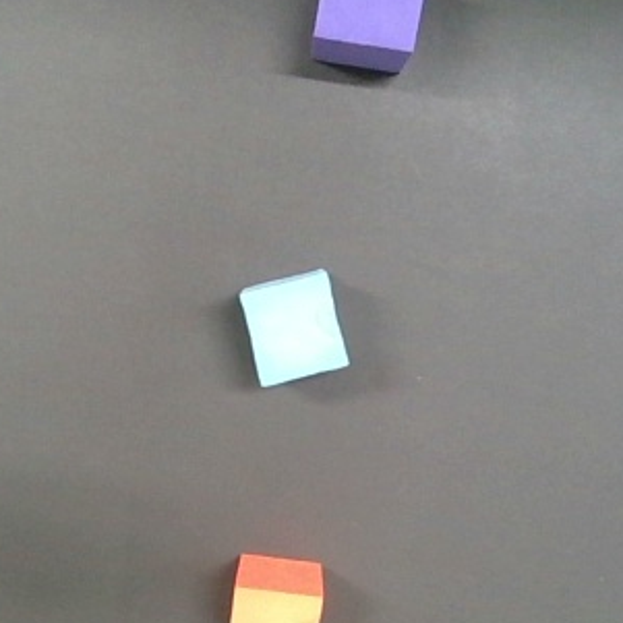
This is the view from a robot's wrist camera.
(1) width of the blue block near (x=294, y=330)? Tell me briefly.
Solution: The blue block near (x=294, y=330) is approximately 2.4 inches in width.
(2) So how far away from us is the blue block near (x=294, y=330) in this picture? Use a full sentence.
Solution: The distance between the lens and the blue block near (x=294, y=330) is 20.4 inches.
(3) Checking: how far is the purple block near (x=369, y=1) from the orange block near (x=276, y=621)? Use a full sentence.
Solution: The 3D distance between the purple block near (x=369, y=1) and the orange block near (x=276, y=621) comes to 15.7 inches.
